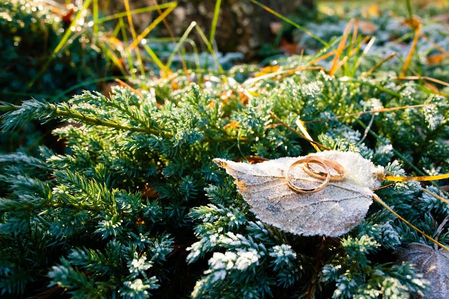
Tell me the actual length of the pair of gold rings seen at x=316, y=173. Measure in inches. 1.1 in
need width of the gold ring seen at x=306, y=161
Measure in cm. 2.0 cm
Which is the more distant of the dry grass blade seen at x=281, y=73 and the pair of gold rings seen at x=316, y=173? The dry grass blade
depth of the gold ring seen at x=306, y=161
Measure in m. 0.215 m
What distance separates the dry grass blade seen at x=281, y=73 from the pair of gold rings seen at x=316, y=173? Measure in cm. 11.1 cm
